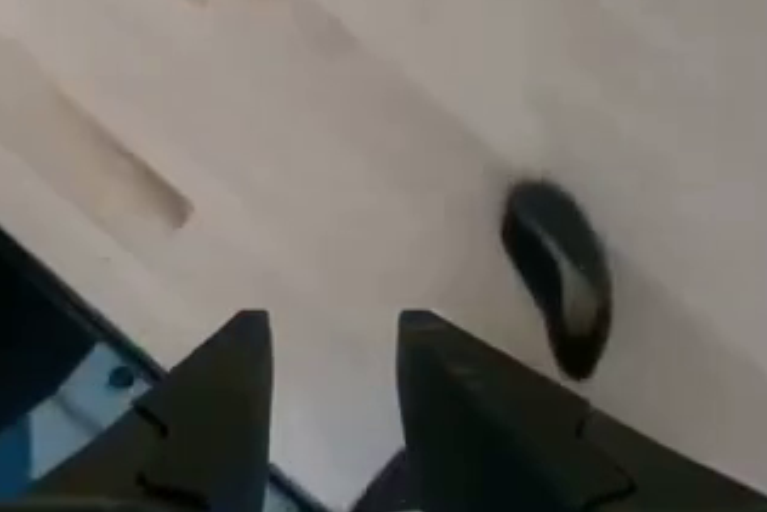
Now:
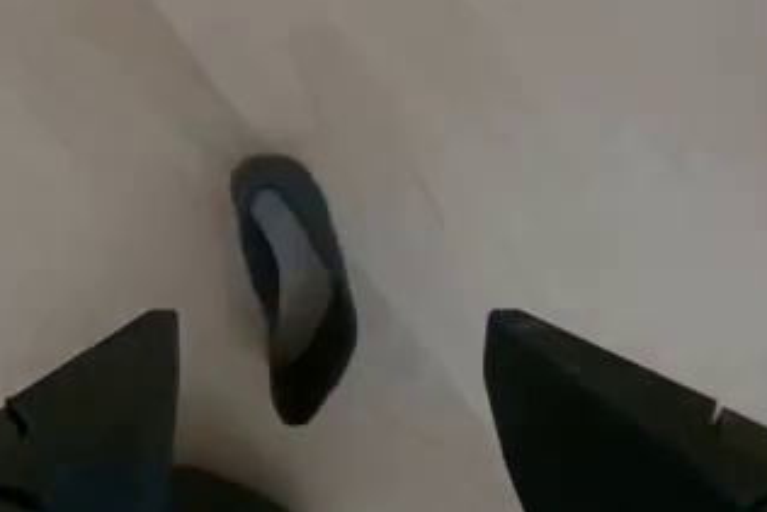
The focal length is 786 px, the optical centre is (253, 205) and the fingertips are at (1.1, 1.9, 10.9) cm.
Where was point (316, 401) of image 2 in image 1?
[590, 366]
